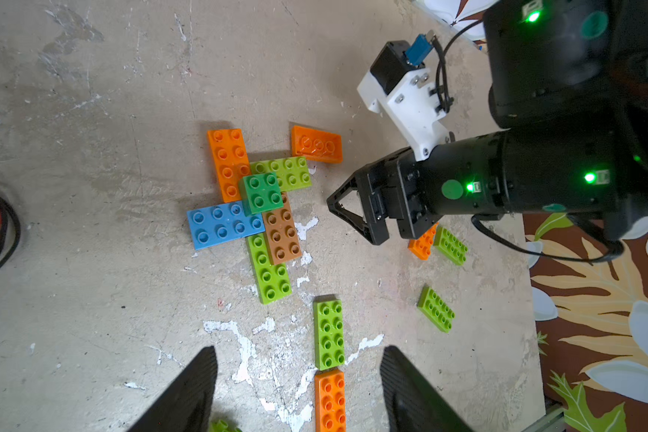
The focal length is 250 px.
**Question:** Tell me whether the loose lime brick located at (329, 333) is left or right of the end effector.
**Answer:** Right.

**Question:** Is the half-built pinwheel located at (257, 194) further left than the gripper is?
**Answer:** Yes.

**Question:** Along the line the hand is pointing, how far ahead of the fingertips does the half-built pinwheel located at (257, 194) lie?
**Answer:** 144 millimeters.

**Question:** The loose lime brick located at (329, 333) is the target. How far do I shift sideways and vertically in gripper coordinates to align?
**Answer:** 29 millimeters to the right, then 135 millimeters down.

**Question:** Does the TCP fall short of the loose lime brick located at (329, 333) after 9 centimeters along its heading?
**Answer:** Yes.

